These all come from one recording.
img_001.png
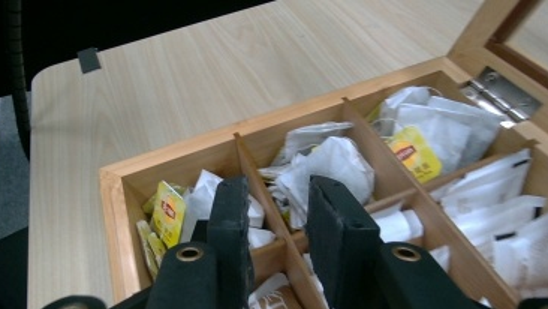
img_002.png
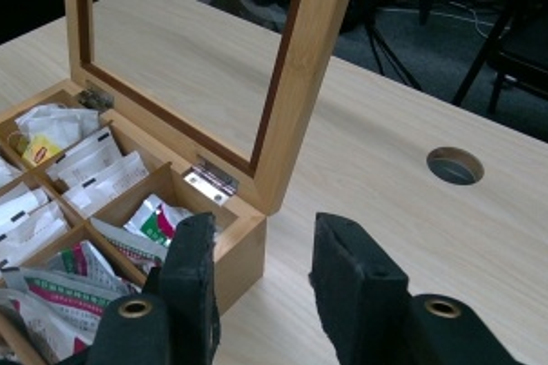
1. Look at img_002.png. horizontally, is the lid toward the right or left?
left
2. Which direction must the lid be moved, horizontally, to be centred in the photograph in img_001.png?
left
